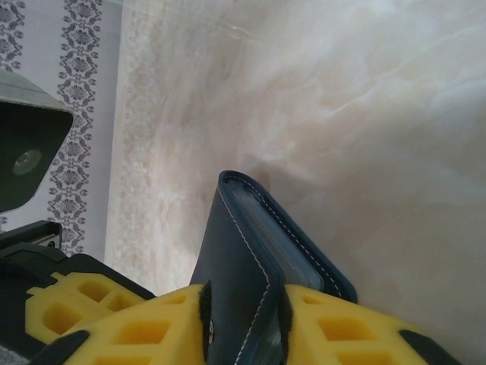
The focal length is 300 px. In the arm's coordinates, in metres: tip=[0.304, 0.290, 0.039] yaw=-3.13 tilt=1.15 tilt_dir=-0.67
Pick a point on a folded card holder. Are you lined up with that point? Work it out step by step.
Folded card holder: at (243, 251)
Going straight down, the gripper lands at: (252, 297)
Gap right in the picture: about -0.009 m
Gap up in the picture: about 0.014 m
Picture right, in the arm's axes = (cos(yaw), sin(yaw)) = (cos(-3.13), sin(-3.13)) = (-1.000, -0.012)
Picture up, in the arm's axes = (-sin(yaw), cos(yaw)) = (0.012, -1.000)
Move = gap right * picture right + gap up * picture up = -0.009 * (-1.000, -0.012) + 0.014 * (0.012, -1.000) = (0.009, -0.014) m
New position = tip + move = (0.304, 0.290) + (0.009, -0.014) = (0.313, 0.276) m
Distance to move = sqrt(0.009^2 + (-0.014)^2) = 0.017 m
Lined up (within 0.02 m)? 0.017 < 0.02, so yes
